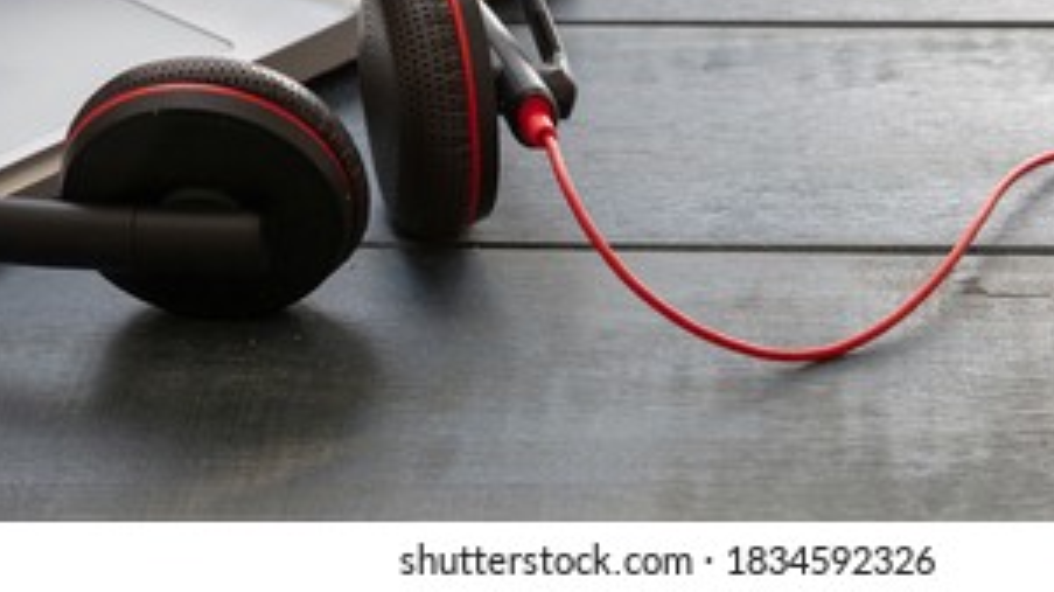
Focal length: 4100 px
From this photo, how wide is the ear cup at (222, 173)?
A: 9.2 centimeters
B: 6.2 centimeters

B: 6.2 centimeters

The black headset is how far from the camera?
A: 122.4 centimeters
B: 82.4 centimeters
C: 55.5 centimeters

B: 82.4 centimeters

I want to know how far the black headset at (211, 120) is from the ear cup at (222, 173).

1.3 centimeters.

